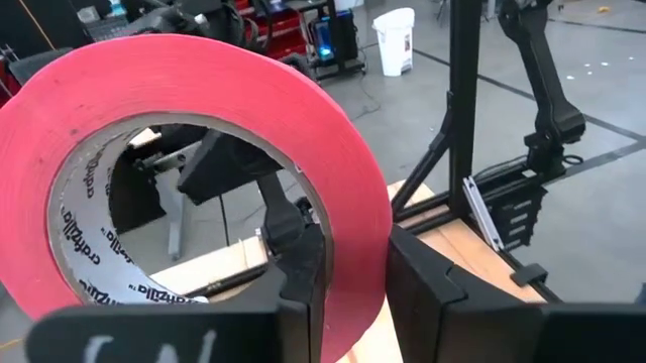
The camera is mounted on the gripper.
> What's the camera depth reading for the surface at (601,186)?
Roughly 1.99 m from the viewpoint.
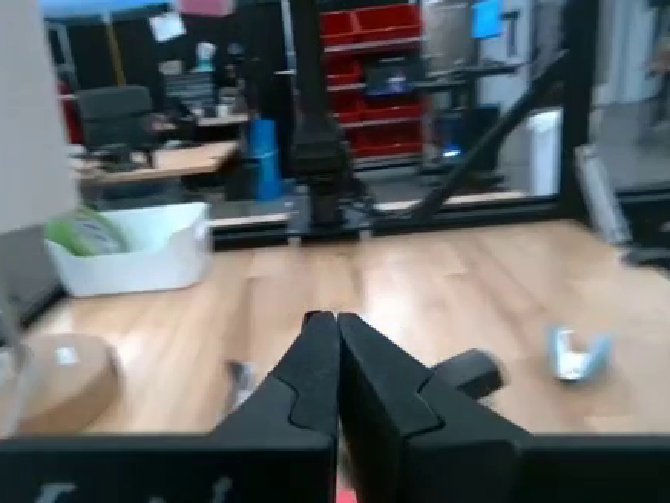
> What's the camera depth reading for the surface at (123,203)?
Roughly 2.13 m from the viewpoint.
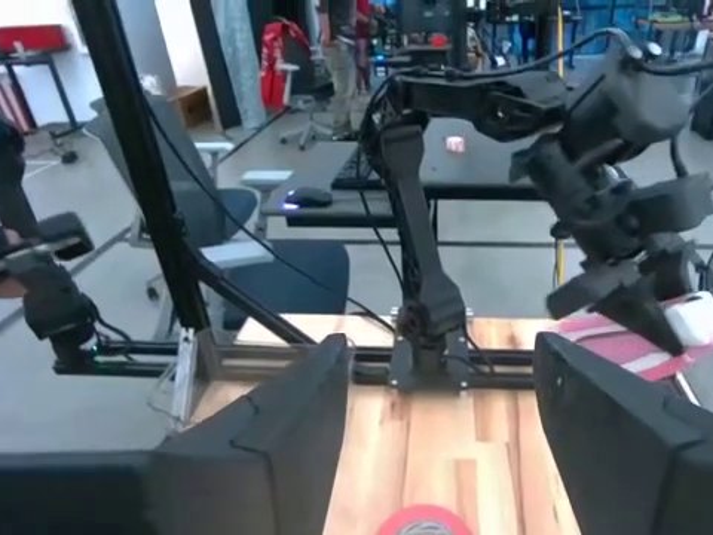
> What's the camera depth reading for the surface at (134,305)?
Roughly 2.65 m from the viewpoint.
